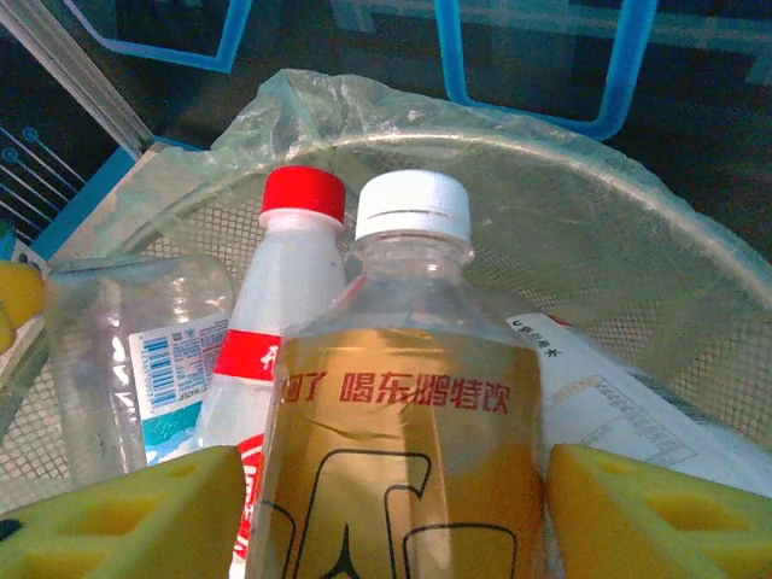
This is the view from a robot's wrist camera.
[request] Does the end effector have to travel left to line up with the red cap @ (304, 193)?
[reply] yes
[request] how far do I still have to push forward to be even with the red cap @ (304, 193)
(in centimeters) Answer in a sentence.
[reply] To be level with the red cap @ (304, 193), the gripper must still advance 9.2 cm.
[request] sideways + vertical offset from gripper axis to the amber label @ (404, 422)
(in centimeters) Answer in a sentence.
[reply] Relative to where the gripper currently aims, the amber label @ (404, 422) lies 0.2 cm right and 1.5 cm up.
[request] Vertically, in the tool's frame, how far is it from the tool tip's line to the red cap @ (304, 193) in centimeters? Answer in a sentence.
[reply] According to the wrist camera, the red cap @ (304, 193) sits relative to the claw's center line at 3.2 cm up.
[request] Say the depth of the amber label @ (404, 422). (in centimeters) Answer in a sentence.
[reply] The z-distance from the camera to the amber label @ (404, 422) is 8.4 cm.
